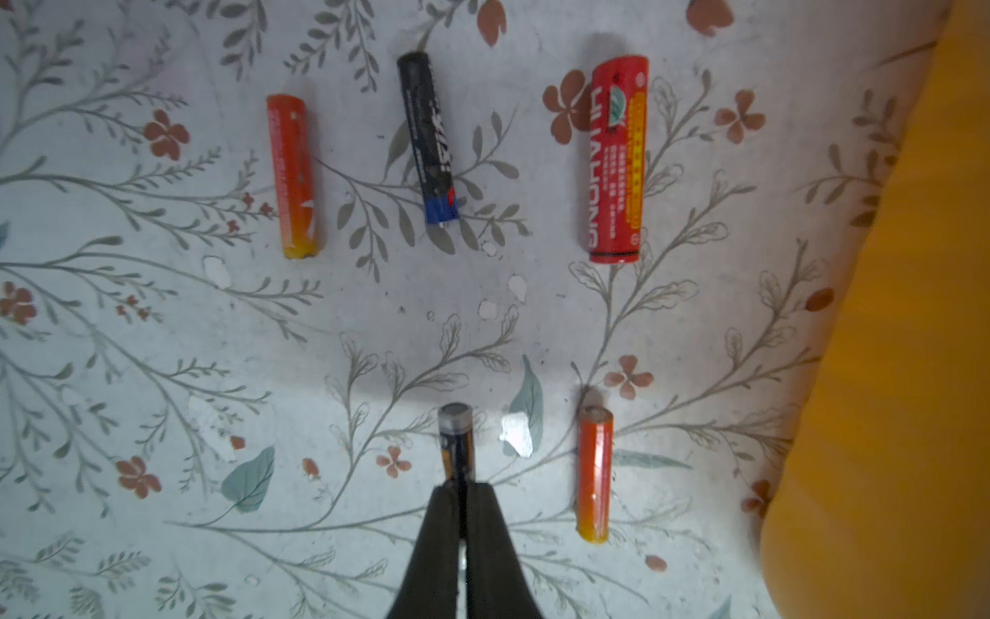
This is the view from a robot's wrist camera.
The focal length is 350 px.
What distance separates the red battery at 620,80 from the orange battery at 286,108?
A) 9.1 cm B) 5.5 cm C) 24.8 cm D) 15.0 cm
A
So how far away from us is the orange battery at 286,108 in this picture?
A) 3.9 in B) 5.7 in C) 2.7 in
A
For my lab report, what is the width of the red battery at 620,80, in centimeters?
1.3 cm
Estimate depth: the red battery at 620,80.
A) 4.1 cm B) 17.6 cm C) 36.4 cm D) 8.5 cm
D
